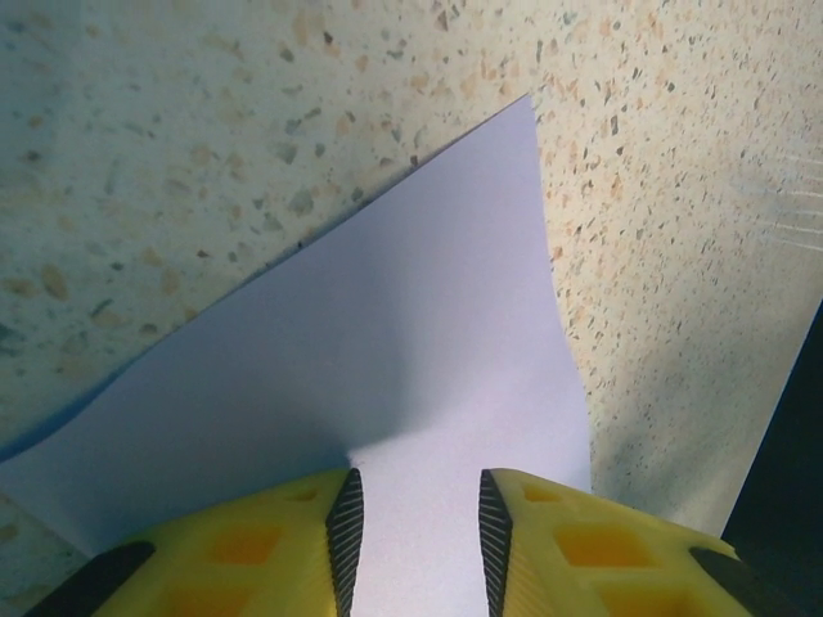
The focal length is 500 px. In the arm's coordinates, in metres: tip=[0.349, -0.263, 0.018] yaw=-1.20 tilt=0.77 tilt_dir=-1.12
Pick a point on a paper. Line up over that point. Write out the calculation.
Paper: at (399, 352)
Going straight down, the gripper lands at: (385, 466)
Gap right in the picture ~ 0.004 m
Gap up in the picture ~ 0.024 m
Picture right, in the arm's axes = (cos(yaw), sin(yaw)) = (cos(-1.20), sin(-1.20)) = (0.362, -0.932)
Picture up, in the arm's axes = (-sin(yaw), cos(yaw)) = (0.932, 0.362)
Move = gap right * picture right + gap up * picture up = 0.004 * (0.362, -0.932) + 0.024 * (0.932, 0.362) = (0.024, 0.005) m
Goal = tip + move = (0.349, -0.263) + (0.024, 0.005) = (0.373, -0.258) m
Length of the move = sqrt(0.024**2 + 0.005**2) = 0.025 m
Lined up before the move (within 0.02 m)? 0.025 >= 0.02, so no
